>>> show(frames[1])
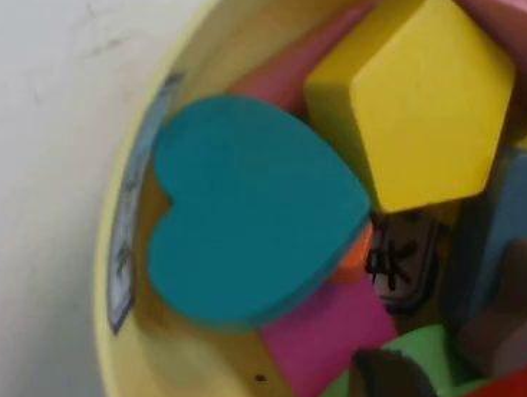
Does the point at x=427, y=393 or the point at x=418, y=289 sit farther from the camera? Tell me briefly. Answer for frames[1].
My answer is the point at x=418, y=289.
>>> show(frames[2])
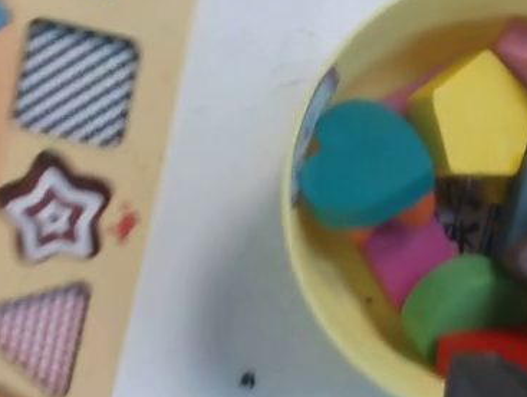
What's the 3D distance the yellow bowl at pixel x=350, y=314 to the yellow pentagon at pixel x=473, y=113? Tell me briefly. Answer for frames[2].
Roughly 6.6 cm in a straight line.
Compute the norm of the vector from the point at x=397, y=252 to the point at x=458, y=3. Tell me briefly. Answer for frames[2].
It's about 6.9 cm.
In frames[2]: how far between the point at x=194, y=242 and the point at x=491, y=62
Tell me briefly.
Approximately 9.7 cm.
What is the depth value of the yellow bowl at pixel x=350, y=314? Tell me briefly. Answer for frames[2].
25.6 cm, roughly.
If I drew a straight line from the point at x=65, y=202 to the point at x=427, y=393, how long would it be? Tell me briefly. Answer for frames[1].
Around 8.2 cm.
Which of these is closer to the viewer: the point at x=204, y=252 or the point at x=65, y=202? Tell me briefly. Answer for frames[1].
The point at x=204, y=252, I think.
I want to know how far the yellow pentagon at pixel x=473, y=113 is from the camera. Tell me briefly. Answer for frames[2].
The yellow pentagon at pixel x=473, y=113 sits about 23.9 cm away.
